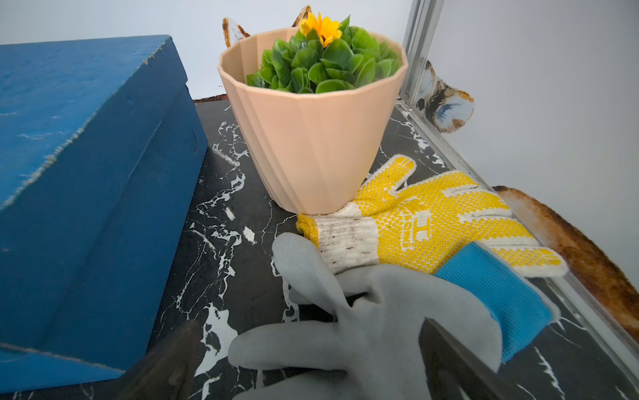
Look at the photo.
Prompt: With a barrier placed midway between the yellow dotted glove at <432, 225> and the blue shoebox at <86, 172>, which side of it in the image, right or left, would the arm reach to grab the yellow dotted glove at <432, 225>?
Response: Right.

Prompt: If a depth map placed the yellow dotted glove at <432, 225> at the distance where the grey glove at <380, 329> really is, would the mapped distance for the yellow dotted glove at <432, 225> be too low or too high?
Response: Too low.

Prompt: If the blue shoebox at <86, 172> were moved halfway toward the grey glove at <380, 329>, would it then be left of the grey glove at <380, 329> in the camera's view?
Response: Yes.

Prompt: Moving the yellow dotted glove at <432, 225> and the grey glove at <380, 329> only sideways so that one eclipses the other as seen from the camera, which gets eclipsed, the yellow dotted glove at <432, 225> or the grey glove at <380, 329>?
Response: The yellow dotted glove.

